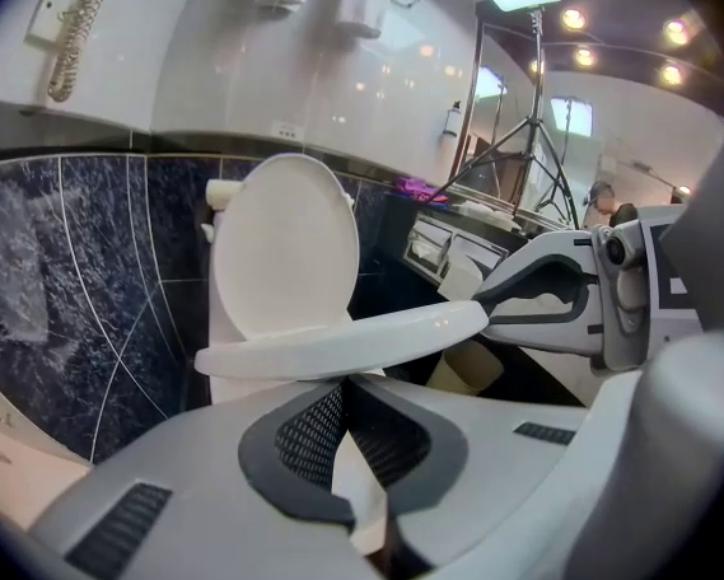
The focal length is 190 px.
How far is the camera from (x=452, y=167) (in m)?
0.795

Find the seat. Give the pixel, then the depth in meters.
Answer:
[325,349], 0.095 meters

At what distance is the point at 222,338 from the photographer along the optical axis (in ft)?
1.379

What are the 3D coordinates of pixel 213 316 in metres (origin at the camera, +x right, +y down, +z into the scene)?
(-0.421, 0.082, 0.457)

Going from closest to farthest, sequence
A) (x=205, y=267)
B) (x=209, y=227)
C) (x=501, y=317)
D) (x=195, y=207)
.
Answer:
(x=501, y=317) < (x=209, y=227) < (x=195, y=207) < (x=205, y=267)

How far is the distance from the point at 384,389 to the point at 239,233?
1.340 feet

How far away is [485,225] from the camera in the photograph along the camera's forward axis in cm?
42.5

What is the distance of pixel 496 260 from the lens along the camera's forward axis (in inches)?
16.45

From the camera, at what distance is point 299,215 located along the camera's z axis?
409mm

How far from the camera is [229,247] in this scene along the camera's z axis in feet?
1.127

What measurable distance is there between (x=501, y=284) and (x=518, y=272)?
1.7 cm

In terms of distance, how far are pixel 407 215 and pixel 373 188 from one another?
175mm

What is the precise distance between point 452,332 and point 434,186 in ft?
3.006

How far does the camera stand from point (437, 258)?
0.564m

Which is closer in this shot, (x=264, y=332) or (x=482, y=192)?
(x=264, y=332)

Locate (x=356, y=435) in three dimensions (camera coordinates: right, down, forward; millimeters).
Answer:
(-2, 83, 97)

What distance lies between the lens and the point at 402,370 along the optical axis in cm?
99.8
